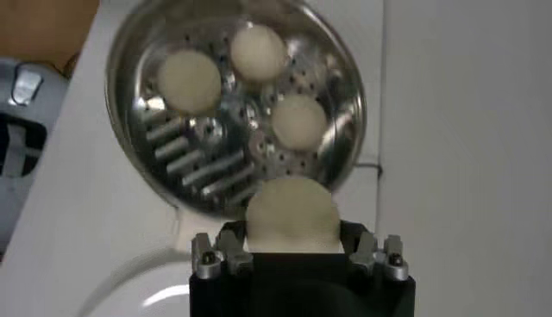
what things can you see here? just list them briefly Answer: metal steamer tray, four pale round buns, black gripper, white table
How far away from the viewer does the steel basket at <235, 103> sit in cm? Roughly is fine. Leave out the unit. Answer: 38
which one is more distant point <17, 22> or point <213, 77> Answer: point <17, 22>
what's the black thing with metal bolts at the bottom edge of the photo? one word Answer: gripper
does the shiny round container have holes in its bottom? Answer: yes, holes and slots
